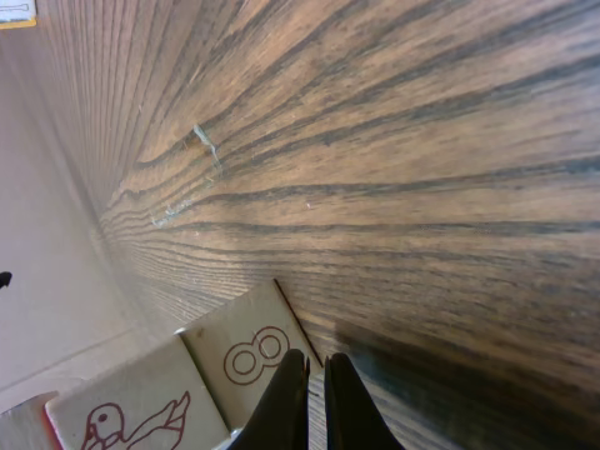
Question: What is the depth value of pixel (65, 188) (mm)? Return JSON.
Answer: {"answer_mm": 841}

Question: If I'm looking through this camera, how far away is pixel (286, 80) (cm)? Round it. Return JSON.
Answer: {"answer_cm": 8}

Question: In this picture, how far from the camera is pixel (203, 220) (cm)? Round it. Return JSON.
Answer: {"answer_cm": 16}

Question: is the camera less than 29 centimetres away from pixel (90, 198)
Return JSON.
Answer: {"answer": false}

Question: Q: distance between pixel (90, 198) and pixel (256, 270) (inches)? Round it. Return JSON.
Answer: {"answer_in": 17}

